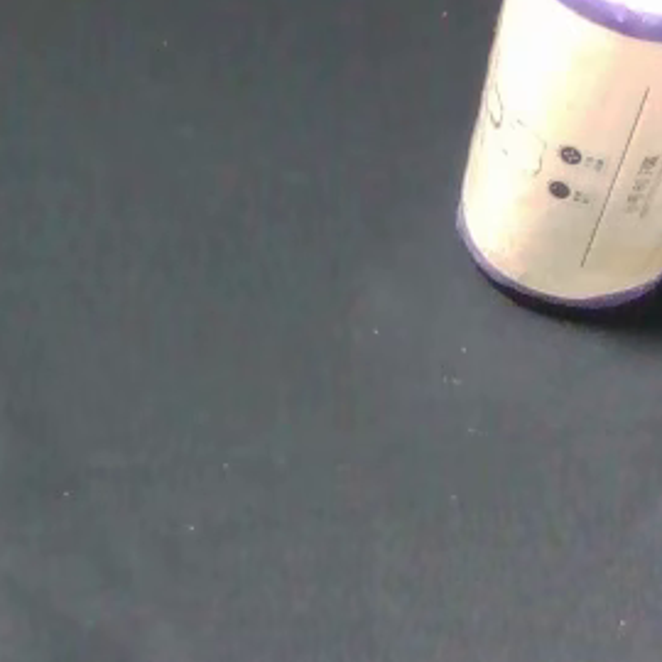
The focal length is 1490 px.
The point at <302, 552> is 0.0 cm above the work surface.
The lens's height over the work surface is 34.8 cm.
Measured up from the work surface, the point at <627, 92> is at 9.0 cm.
